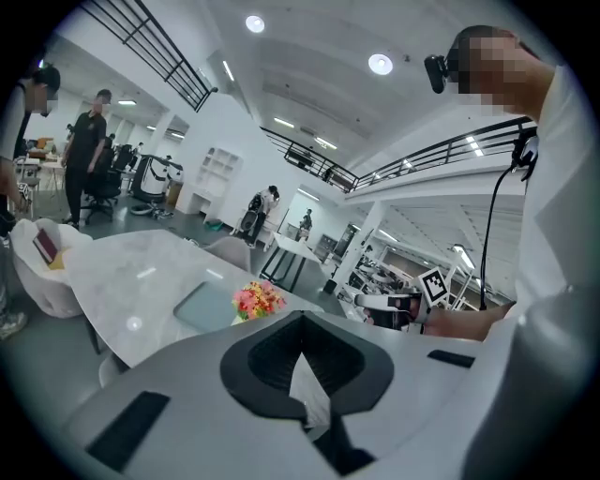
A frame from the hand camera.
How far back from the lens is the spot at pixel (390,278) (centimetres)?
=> about 203.2 cm
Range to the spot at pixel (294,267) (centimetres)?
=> about 326.2 cm
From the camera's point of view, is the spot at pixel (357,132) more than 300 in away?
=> no
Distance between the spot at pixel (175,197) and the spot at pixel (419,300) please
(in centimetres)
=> about 463.9 cm
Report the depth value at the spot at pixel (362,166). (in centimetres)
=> about 551.0 cm
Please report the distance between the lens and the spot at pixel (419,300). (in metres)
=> about 0.207 m
